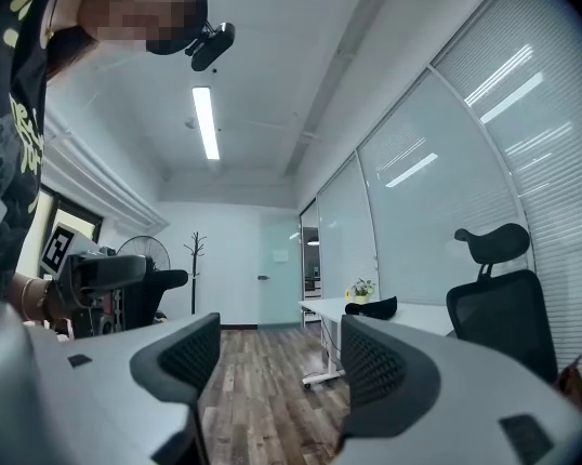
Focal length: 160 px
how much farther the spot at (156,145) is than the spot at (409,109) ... 4.3 ft
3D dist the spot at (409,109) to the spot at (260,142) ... 8.4 ft
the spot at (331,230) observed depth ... 7.3 ft
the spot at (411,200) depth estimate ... 3.5 ft
